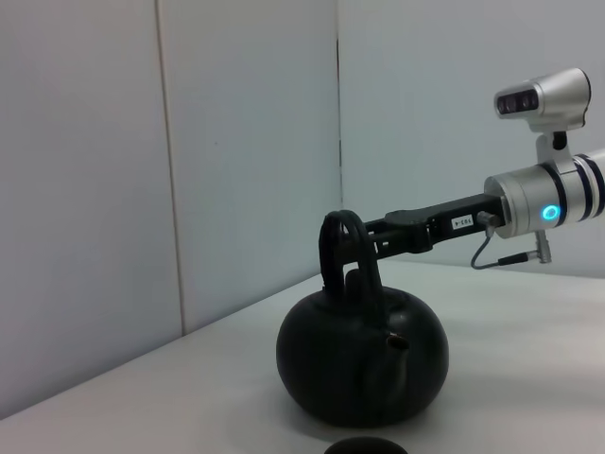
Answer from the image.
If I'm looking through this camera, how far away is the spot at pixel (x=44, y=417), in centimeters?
47.2 cm

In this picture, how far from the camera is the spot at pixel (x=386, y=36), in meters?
0.888 m

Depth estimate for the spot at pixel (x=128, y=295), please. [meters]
0.577 m

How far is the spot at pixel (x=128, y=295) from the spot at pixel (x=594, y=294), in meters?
0.553 m

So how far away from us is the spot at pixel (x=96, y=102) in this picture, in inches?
21.0 in

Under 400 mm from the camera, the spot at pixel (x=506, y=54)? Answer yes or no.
no

